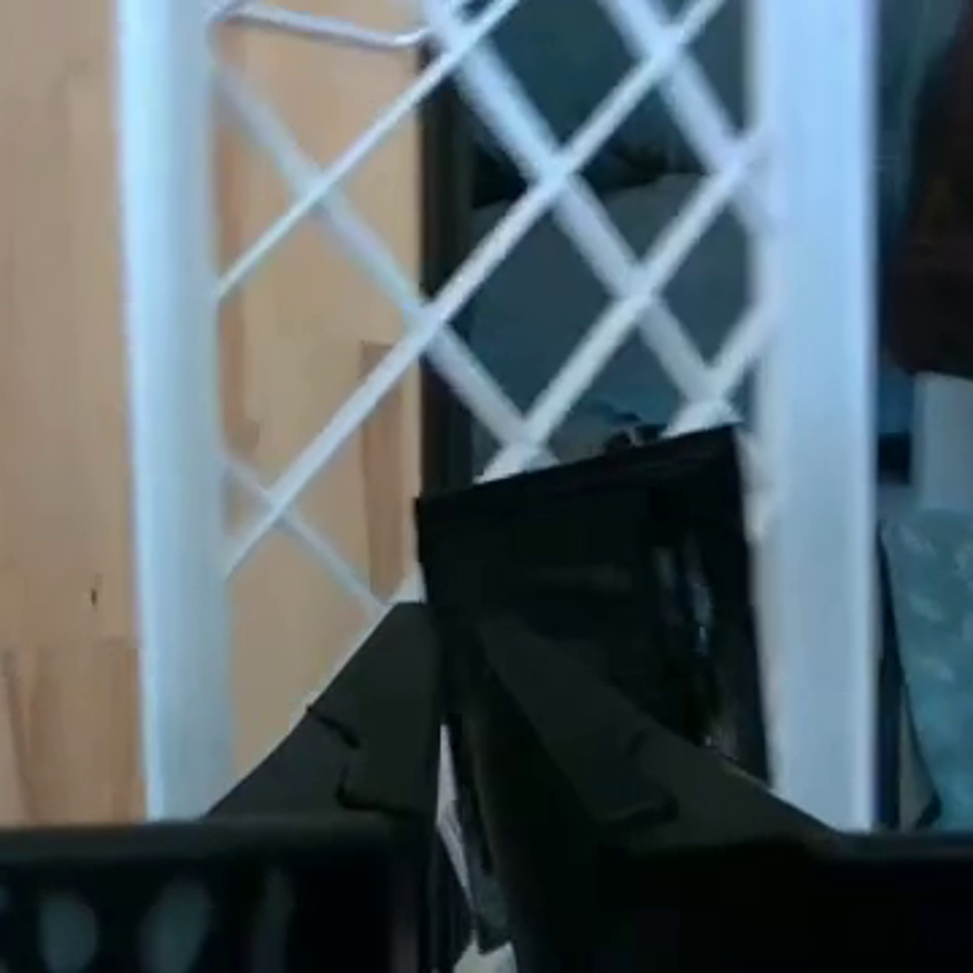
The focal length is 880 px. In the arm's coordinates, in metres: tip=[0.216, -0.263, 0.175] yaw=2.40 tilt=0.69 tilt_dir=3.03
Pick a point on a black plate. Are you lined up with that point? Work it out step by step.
Black plate: at (593, 552)
Going straight down, the gripper lands at: (99, 583)
Offset right in the picture ≈ 0.020 m
Offset up in the picture ≈ 0.011 m
Picture right, in the arm's axes = (cos(yaw), sin(yaw)) = (cos(2.40), sin(2.40)) = (-0.737, 0.675)
Picture up, in the arm's axes = (-sin(yaw), cos(yaw)) = (-0.675, -0.737)
Move = offset right × picture right + offset up × picture up = 0.020 × (-0.737, 0.675) + 0.011 × (-0.675, -0.737) = (-0.022, 0.005) m
Goal = tip + move = (0.216, -0.263) + (-0.022, 0.005) = (0.194, -0.258) m
Length of the move = √((-0.022)² + 0.005²) = 0.023 m
Lined up (within 0.02 m)? 0.023 ≥ 0.02, so no
